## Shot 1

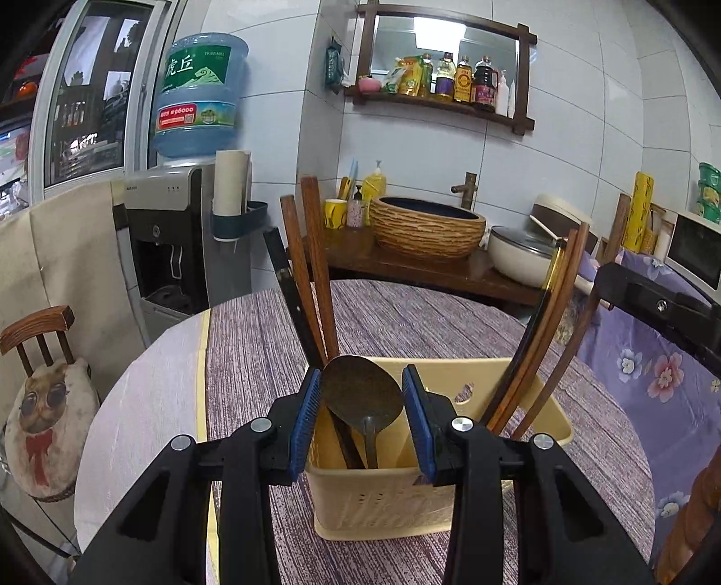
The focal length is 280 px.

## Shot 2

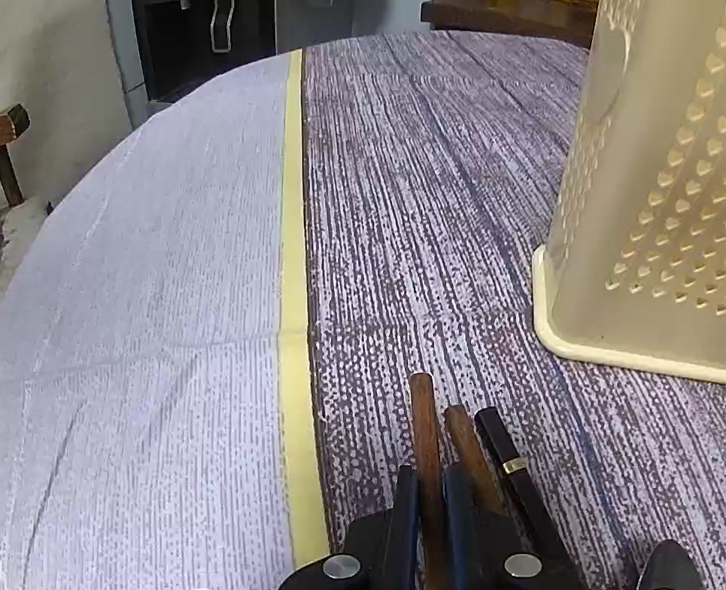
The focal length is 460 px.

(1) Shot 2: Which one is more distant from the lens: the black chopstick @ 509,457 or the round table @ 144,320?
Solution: the round table
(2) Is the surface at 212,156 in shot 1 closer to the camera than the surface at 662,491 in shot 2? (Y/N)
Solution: N
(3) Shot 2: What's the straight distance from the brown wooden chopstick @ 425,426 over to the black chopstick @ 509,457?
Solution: 0.028 m
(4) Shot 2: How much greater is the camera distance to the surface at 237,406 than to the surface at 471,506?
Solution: 0.057 m
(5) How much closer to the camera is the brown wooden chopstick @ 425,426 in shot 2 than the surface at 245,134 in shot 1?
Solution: 0.562 m
